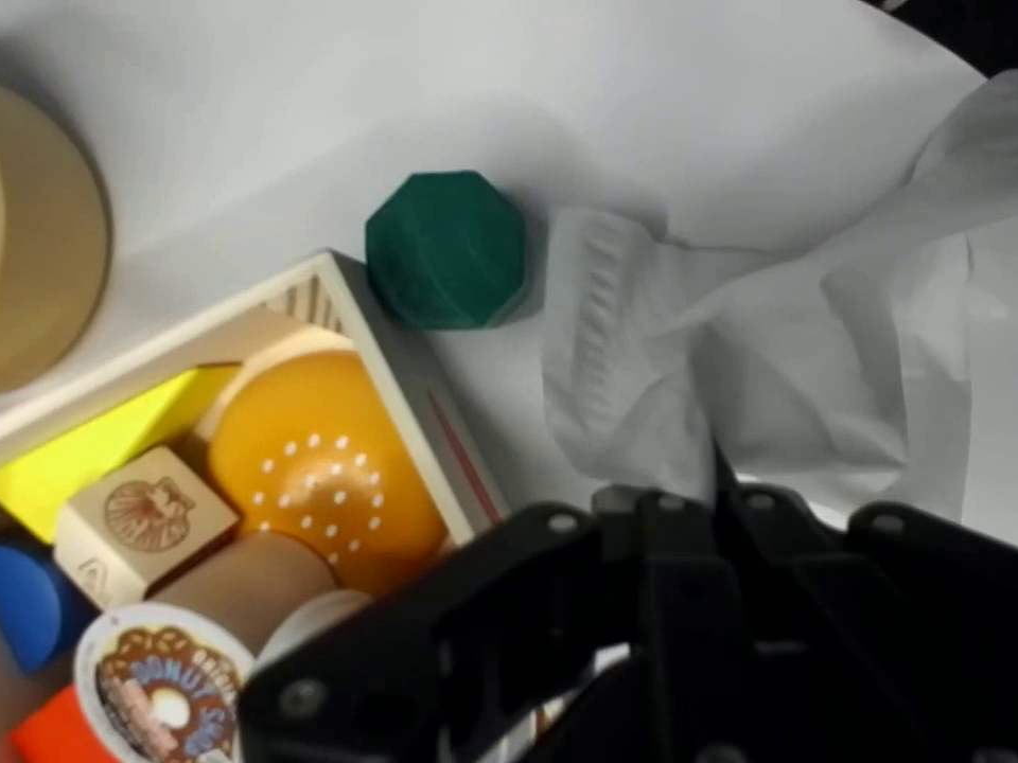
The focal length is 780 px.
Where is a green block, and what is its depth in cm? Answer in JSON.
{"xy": [446, 249], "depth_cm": 17.3}
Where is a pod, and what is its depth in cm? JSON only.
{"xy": [164, 684], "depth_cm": 16.4}
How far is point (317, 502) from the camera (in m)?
0.201
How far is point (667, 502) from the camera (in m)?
0.128
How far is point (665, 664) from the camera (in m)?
0.083
